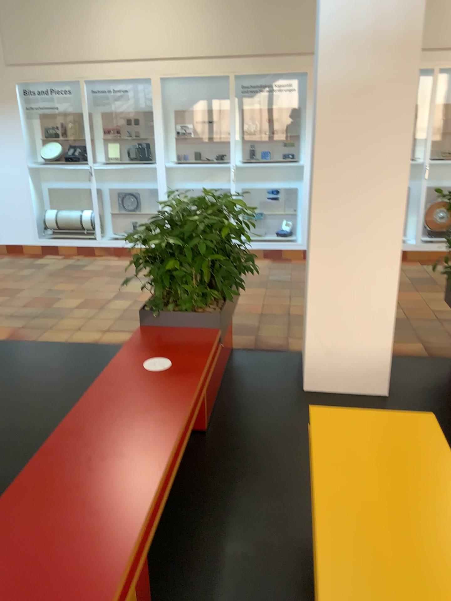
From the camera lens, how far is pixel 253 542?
78.5 inches

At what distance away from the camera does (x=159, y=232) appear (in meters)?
2.97

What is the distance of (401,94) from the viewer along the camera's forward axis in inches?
98.0

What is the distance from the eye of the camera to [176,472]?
7.76 feet

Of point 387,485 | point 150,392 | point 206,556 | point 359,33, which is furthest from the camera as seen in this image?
point 359,33

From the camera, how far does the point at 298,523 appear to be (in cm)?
209

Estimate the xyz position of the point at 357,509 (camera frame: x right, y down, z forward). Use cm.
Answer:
(41, 67, 154)

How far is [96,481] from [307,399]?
64.4 inches

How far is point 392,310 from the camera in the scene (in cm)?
289

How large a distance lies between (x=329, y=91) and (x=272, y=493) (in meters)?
1.98

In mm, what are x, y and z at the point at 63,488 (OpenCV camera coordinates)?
(-533, 644, 1655)

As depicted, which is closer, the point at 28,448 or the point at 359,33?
the point at 359,33

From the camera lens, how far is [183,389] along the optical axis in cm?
228

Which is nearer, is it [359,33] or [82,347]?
[359,33]

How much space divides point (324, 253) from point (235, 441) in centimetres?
115

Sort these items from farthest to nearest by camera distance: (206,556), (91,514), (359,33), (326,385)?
(326,385)
(359,33)
(206,556)
(91,514)

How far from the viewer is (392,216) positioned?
269cm

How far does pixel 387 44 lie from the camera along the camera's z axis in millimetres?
2434

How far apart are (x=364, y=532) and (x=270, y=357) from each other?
85.6 inches

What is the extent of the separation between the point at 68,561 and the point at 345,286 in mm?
2025

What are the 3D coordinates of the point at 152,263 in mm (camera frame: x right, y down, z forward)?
(-435, -187, 3025)

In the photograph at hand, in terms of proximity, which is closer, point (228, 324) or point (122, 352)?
point (122, 352)

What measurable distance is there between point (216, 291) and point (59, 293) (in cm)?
243
